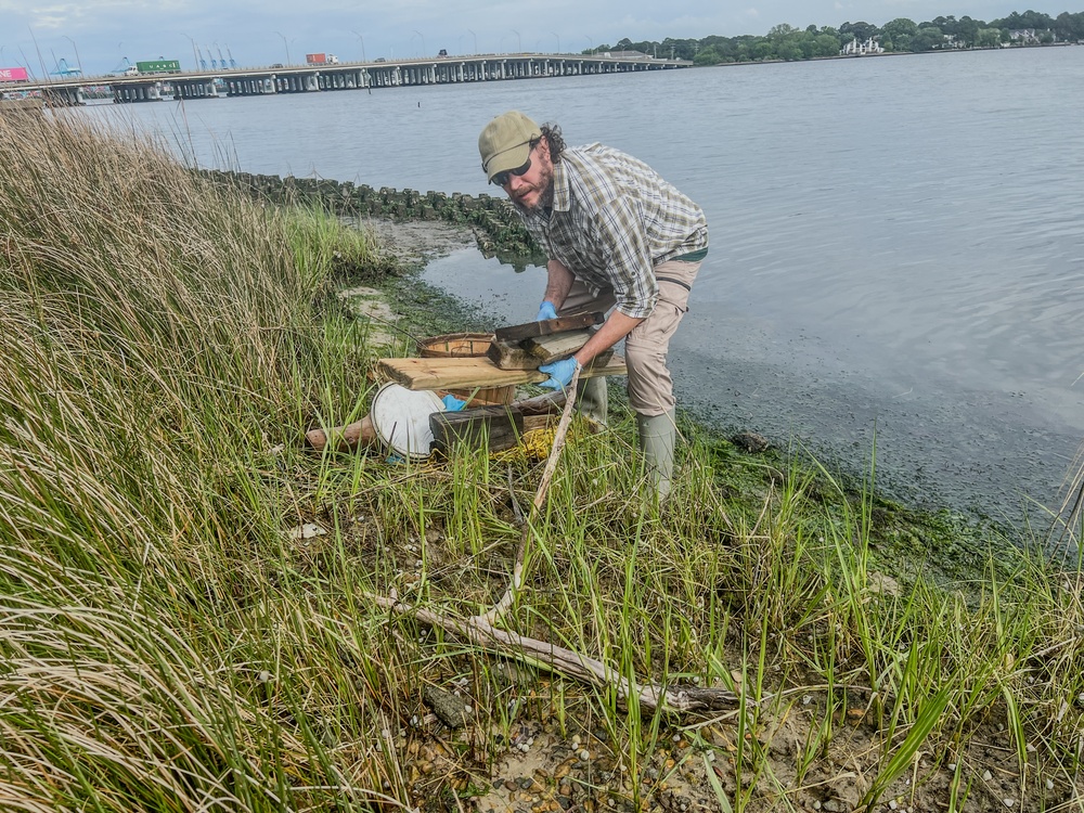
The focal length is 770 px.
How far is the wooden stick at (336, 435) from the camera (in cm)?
416.0
